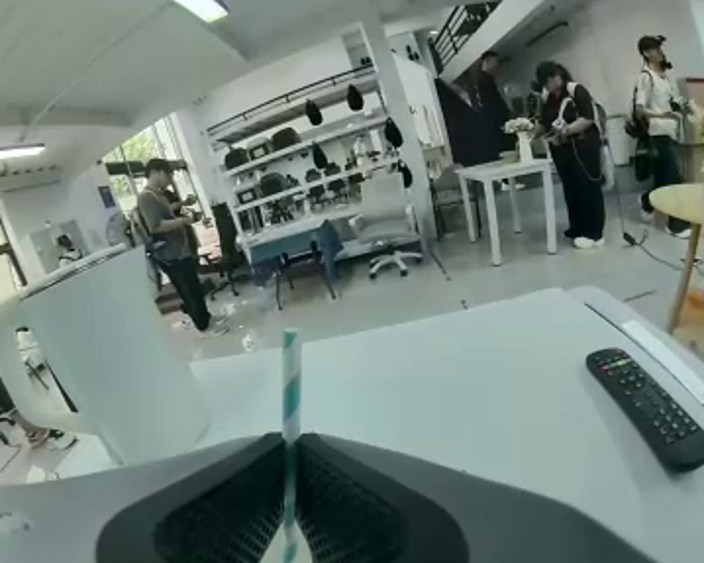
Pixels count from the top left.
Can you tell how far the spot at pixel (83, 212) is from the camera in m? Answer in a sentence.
The spot at pixel (83, 212) has a depth from the camera of 3.65 m.
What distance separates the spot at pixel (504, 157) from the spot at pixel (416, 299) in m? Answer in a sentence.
The distance separating the spot at pixel (504, 157) and the spot at pixel (416, 299) is roughly 1.46 m.
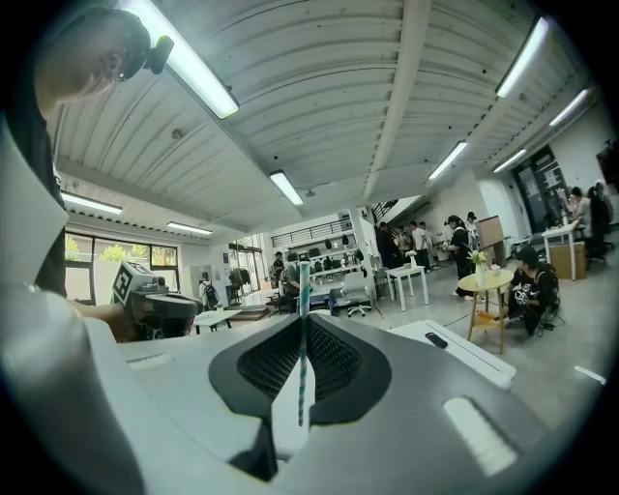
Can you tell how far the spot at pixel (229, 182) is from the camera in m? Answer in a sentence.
The spot at pixel (229, 182) has a depth from the camera of 2.25 m.
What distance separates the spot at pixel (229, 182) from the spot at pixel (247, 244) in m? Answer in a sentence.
The distance separating the spot at pixel (229, 182) and the spot at pixel (247, 244) is roughly 2.96 m.
